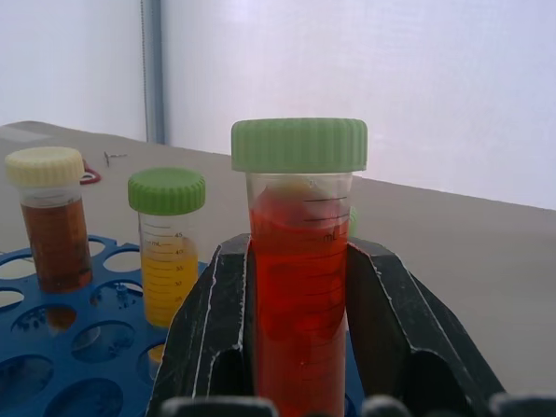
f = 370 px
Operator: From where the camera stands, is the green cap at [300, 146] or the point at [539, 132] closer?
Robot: the green cap at [300, 146]
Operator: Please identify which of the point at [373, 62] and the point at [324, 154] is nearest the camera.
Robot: the point at [324, 154]
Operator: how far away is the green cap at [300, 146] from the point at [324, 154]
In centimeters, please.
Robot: 0.6 centimeters
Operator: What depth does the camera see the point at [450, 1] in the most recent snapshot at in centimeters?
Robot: 68.4 centimeters
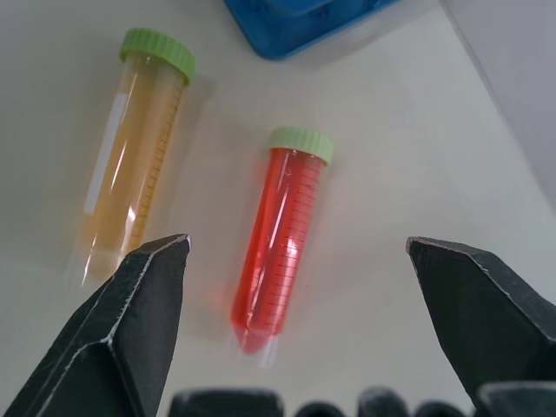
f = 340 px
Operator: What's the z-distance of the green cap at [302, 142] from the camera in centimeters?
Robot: 17.6 centimeters
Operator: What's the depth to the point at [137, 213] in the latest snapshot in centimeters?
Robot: 16.7 centimeters
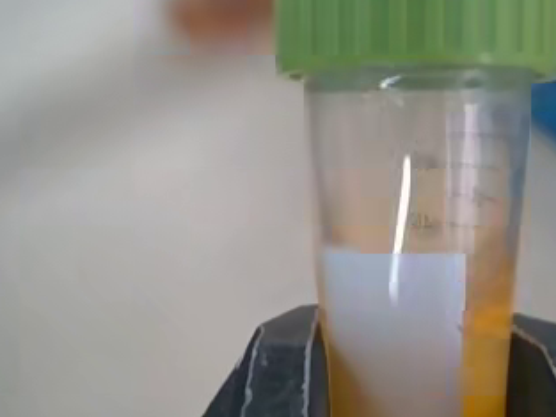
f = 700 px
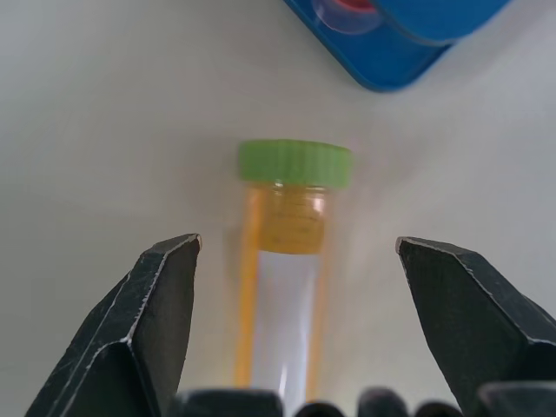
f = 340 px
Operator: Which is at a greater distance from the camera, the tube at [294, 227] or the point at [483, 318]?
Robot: the tube at [294, 227]
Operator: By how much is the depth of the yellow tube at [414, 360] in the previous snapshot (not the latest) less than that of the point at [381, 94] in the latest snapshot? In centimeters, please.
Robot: 6.3 centimeters
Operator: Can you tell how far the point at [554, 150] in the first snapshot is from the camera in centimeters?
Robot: 70.3 centimeters
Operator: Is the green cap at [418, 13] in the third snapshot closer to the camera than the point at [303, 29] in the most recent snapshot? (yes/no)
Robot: yes
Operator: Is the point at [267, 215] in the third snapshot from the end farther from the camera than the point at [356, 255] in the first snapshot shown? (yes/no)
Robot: yes
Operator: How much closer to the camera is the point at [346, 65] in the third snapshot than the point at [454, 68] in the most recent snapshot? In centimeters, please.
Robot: 6.4 centimeters
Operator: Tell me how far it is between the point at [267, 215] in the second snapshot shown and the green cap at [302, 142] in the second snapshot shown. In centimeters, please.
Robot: 4.2 centimeters
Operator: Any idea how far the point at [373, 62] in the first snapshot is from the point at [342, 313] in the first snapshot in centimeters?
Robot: 76.7 centimeters
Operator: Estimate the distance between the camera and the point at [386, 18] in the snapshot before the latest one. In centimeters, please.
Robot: 7.2 centimeters
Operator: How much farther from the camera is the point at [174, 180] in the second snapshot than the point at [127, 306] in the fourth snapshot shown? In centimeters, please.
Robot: 12.4 centimeters
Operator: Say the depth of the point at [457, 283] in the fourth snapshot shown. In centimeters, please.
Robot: 7.4 centimeters
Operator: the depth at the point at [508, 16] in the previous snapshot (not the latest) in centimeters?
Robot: 7.2 centimeters
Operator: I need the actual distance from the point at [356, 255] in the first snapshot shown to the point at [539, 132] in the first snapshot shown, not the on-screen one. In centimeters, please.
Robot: 79.4 centimeters
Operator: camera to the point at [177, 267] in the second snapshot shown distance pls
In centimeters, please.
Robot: 9.1 centimeters
